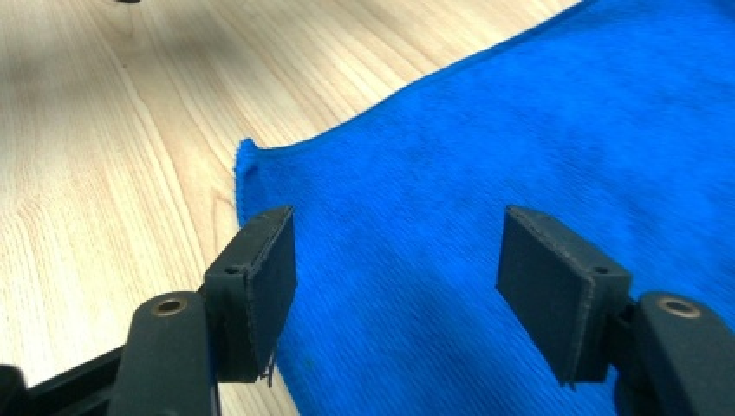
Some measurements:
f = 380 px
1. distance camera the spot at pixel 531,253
3.4in
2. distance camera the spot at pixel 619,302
2.7in
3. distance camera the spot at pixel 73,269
6.0in
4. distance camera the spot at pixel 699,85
7.3in
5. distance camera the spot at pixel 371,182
6.5in
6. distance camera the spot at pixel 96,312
5.6in
